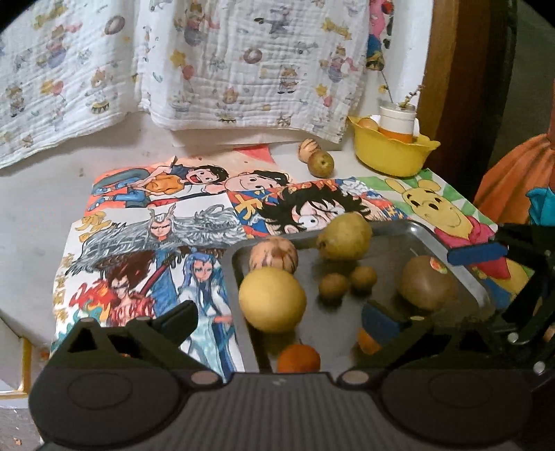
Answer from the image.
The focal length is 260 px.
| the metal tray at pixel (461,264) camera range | 7.6 inches |
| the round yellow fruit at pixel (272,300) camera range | 7.8 inches |
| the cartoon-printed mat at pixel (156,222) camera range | 13.1 inches |
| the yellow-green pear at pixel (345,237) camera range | 10.8 inches |
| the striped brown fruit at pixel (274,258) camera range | 9.8 inches |
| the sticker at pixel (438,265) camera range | 9.1 inches |
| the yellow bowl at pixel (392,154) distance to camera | 18.8 inches |
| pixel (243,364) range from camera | 7.3 inches |
